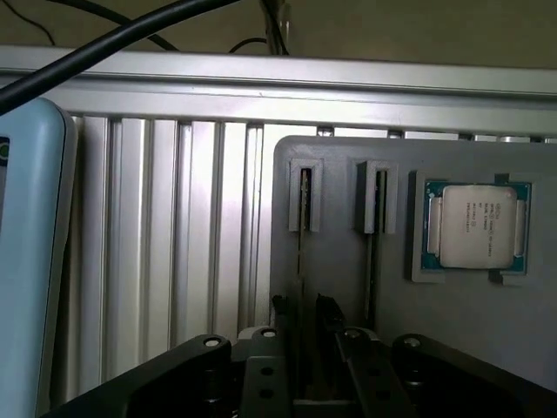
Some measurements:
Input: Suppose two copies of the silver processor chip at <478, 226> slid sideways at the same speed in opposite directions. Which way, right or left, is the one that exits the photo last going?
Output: left
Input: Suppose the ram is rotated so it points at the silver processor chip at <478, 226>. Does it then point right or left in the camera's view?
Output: right
